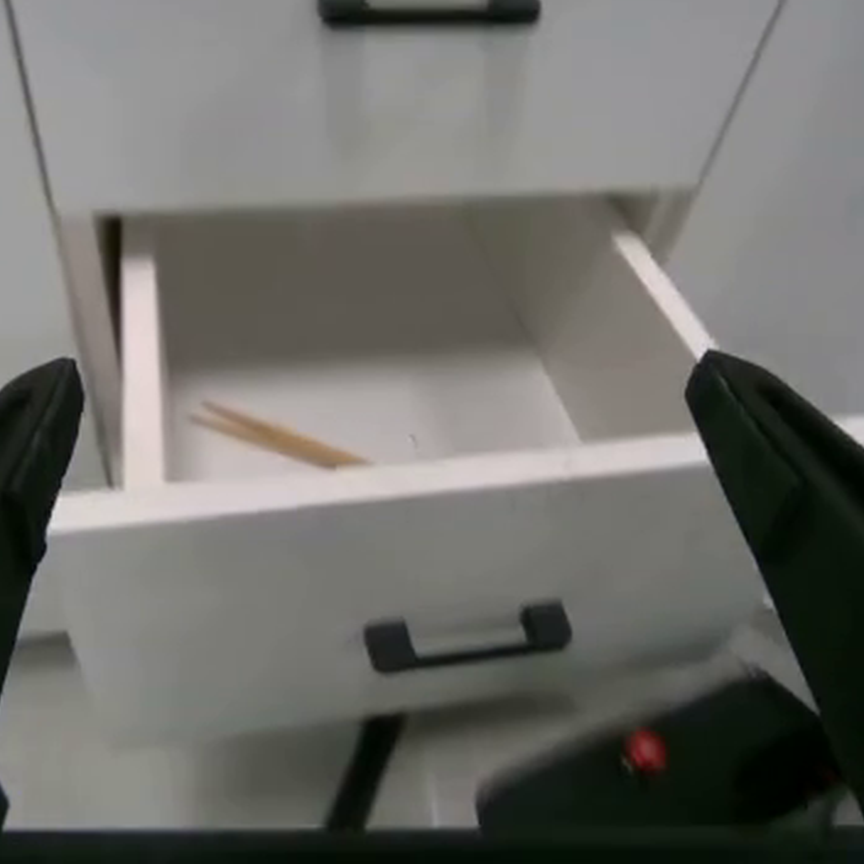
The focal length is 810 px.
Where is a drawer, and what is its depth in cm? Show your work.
Pixel: (214, 104)
Endpoints: (33, 96), (732, 96)
Apparent span = 732 - 33 = 699 px
Actual span ≈ 35.8 cm
Depth = focal length × actual span / apparent span = 810 × 35.8 / 699 = 41.5 cm
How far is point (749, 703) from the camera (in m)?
0.629
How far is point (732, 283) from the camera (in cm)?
54.3
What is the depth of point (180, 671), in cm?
37.8
